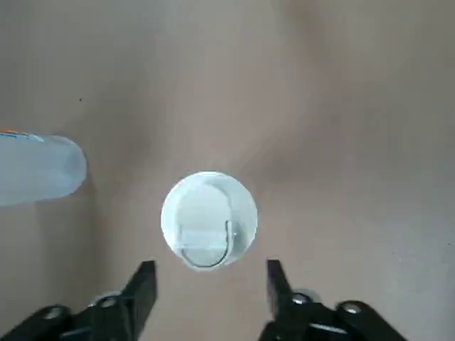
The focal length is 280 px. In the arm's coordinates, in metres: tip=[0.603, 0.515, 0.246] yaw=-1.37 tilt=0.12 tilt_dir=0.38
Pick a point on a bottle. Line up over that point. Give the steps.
Bottle: pixel (41, 167)
Spot straight below the gripper: (216, 253)
Error right in the image ≈ -0.208 m
Error up in the image ≈ 0.062 m
Image right, in the arm's axes = (cos(yaw), sin(yaw)) = (cos(-1.37), sin(-1.37)) = (0.199, -0.980)
Image up, in the arm's axes = (-sin(yaw), cos(yaw)) = (0.980, 0.199)
Move = error right * image right + error up * image up = -0.208 * (0.199, -0.980) + 0.062 * (0.980, 0.199) = (0.019, 0.216) m
Target = tip + move = (0.603, 0.515) + (0.019, 0.216) = (0.622, 0.731) m
Length of the move = sqrt(0.019^2 + 0.216^2) = 0.217 m
Lined up already (within 0.02 m)? 0.217 >= 0.02, so no
